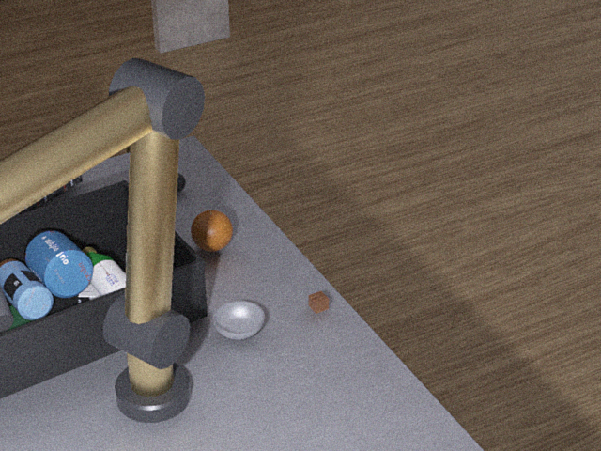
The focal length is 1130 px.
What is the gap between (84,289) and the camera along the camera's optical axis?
193.6 cm

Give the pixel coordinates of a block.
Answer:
(318, 302)

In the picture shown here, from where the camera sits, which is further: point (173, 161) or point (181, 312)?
point (181, 312)

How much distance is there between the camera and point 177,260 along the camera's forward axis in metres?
1.987

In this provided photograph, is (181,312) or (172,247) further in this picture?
(181,312)

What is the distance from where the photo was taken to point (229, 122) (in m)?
4.140

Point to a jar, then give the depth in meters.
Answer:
[24,290], 1.857 meters

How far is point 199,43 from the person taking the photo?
4.666 metres

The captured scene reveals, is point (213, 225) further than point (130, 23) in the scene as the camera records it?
No

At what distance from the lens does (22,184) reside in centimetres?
139.5

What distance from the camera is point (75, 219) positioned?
2076 mm

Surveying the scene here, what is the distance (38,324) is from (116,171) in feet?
2.117

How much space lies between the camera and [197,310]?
1948mm

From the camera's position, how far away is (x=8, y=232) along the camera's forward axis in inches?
79.10

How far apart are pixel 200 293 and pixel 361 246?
161.5 centimetres

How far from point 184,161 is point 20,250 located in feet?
1.542

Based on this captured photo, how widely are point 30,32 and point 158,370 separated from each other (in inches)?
131.54

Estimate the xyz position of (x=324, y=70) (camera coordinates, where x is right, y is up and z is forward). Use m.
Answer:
(0.095, 0.611, 4.475)

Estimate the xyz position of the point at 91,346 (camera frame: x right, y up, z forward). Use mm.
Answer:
(-342, -198, 1852)
